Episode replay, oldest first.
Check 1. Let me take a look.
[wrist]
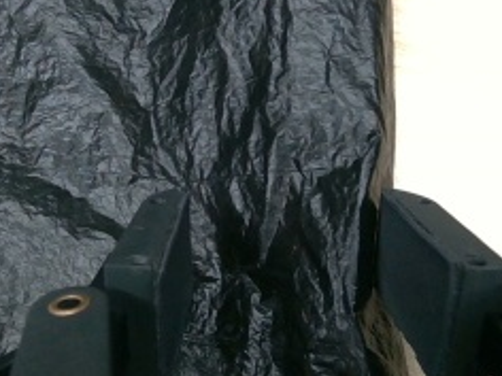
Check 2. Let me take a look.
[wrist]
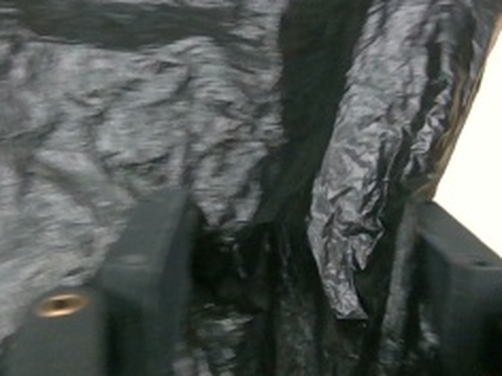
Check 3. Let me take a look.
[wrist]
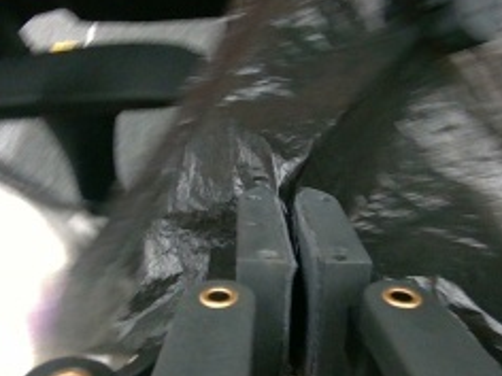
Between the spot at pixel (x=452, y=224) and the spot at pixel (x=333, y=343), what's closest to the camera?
the spot at pixel (x=333, y=343)

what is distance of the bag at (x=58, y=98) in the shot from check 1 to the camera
around 0.152m

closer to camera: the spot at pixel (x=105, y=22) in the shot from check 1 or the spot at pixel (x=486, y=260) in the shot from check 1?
the spot at pixel (x=486, y=260) in the shot from check 1

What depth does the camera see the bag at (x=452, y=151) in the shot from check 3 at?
around 0.177m

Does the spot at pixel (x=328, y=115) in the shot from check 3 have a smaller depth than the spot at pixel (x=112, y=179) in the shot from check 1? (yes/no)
no

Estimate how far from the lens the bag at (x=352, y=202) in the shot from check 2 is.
around 0.093m

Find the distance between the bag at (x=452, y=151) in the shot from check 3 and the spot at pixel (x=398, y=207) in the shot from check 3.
around 0.033m

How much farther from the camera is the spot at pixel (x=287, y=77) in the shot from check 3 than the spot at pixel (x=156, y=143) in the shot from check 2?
0.055m

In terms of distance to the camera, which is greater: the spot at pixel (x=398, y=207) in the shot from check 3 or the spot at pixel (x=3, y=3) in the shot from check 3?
the spot at pixel (x=3, y=3) in the shot from check 3

